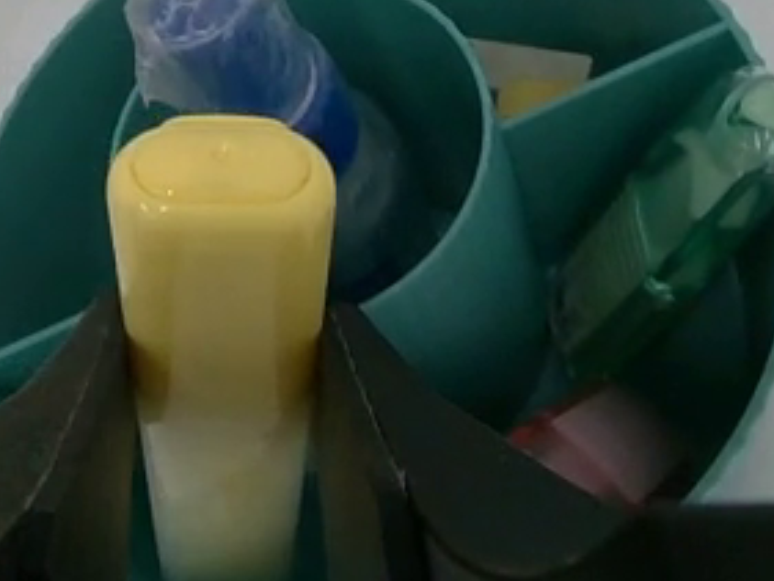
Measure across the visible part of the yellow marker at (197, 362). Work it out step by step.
Real size ~ 2.2 cm
Opposite edges: (133, 362), (315, 362)
Size in the image = 315 - 133 = 182 px
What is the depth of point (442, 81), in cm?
18.1
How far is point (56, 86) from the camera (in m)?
0.229
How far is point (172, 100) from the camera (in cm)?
14.3
